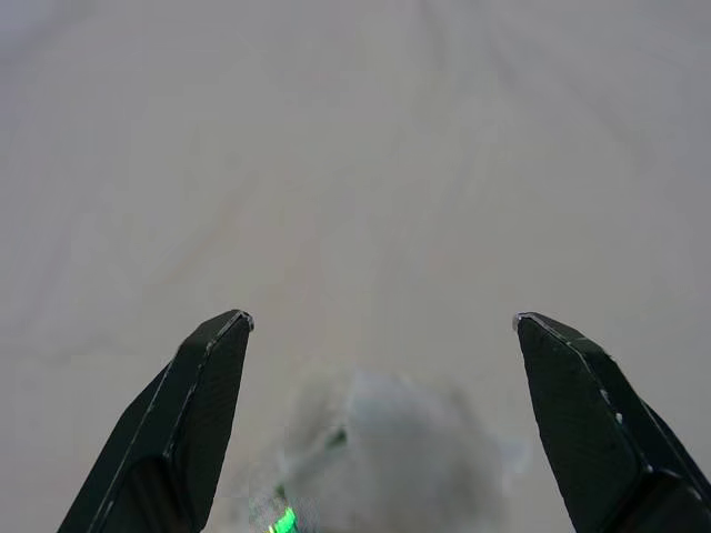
Operator: Say the depth of the point at (169, 421). (in m) Number only.
Robot: 0.069
Operator: Say the depth of the point at (637, 505). (in m) Number only.
Robot: 0.068
Operator: Say the depth of the point at (212, 401). (in m) Number only.
Robot: 0.082
Operator: Say the depth of the point at (629, 401). (in m) Number only.
Robot: 0.072
Operator: Say the depth of the point at (526, 344). (in m) Number only.
Robot: 0.106
